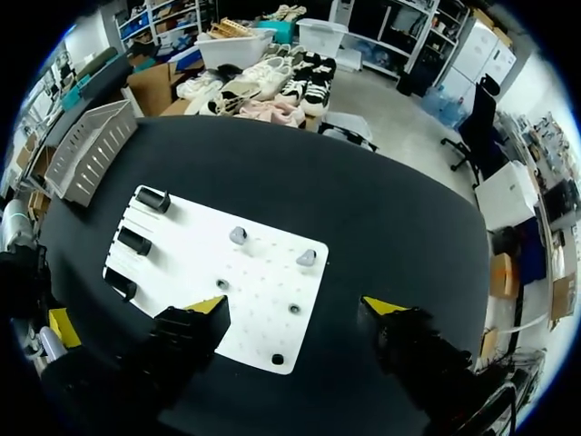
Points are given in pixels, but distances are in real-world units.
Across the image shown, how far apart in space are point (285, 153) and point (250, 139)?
64 mm

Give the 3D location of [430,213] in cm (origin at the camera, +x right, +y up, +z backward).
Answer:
(22.5, 2.4, -25.9)

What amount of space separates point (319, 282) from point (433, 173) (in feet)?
5.746

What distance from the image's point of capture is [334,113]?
1378mm

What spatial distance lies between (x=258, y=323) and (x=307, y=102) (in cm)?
71.4

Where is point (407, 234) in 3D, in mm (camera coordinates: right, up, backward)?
(161, -10, -241)

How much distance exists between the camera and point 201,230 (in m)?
0.211

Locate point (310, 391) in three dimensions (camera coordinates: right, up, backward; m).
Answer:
(0.019, -0.192, -0.163)

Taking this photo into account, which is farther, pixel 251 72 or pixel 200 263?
pixel 251 72

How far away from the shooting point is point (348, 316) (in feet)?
0.653

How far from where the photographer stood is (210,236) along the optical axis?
209 millimetres

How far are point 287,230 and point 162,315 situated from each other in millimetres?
177

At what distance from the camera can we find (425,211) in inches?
10.20

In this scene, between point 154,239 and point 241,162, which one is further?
point 241,162

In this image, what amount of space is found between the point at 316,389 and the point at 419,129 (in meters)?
2.307

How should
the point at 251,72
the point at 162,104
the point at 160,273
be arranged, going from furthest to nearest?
the point at 162,104, the point at 251,72, the point at 160,273

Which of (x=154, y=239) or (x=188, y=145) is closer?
(x=154, y=239)

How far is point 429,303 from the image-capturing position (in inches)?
8.21

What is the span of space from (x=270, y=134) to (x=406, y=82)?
2.735m

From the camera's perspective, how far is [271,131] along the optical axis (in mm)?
284

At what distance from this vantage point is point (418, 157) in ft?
4.531

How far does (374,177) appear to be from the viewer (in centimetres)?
26.8

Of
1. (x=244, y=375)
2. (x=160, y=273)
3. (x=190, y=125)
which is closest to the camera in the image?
(x=244, y=375)
